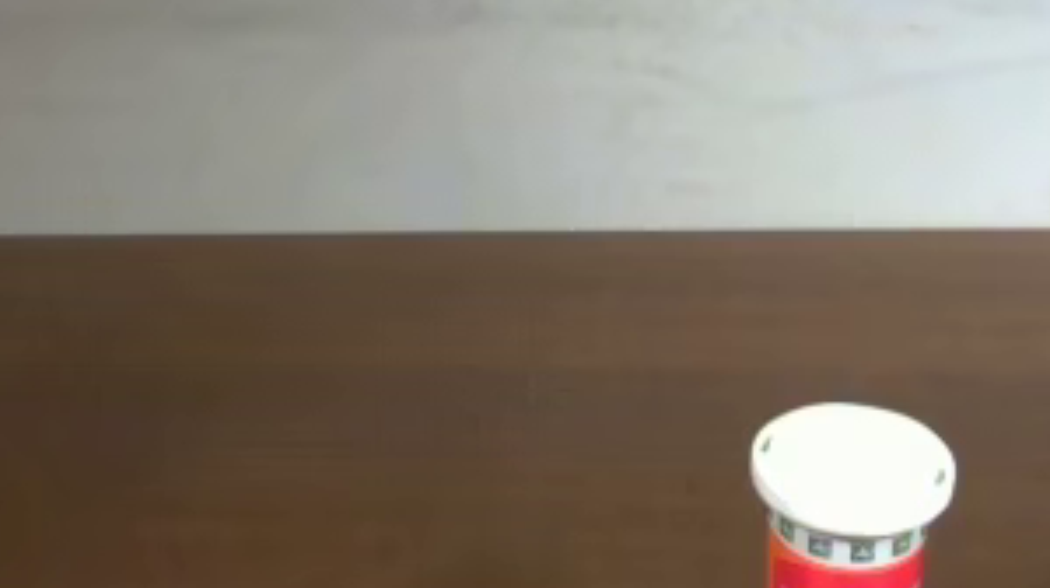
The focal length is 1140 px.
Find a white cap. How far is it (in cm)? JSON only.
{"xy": [848, 463], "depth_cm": 18.8}
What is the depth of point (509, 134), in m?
0.615
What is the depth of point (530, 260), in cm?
61.0
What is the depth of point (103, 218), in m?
0.675
